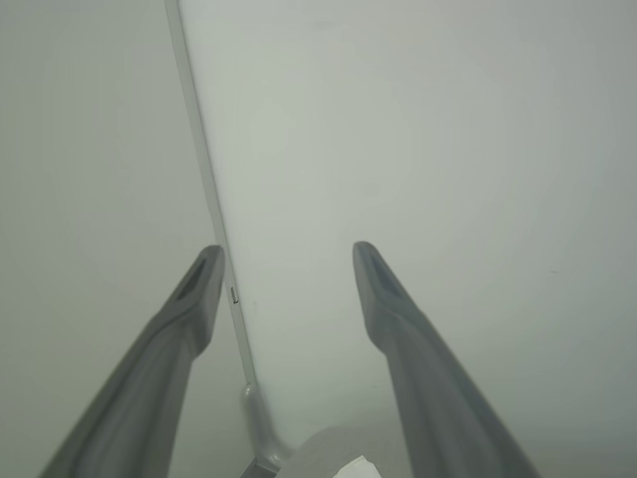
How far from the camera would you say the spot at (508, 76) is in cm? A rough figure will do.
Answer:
41
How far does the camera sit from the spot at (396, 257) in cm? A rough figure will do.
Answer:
53
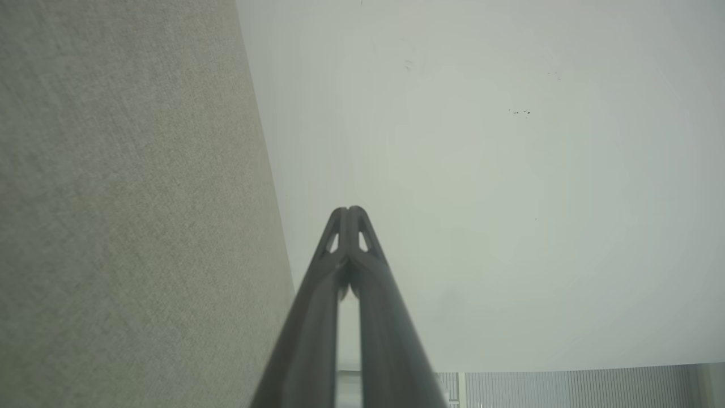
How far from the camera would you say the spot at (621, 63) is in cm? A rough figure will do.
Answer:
51
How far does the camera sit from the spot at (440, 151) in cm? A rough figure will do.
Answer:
64
